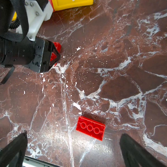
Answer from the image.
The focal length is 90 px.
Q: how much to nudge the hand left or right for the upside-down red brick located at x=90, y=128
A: right by 4.2 cm
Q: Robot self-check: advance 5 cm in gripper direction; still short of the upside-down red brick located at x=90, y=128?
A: yes
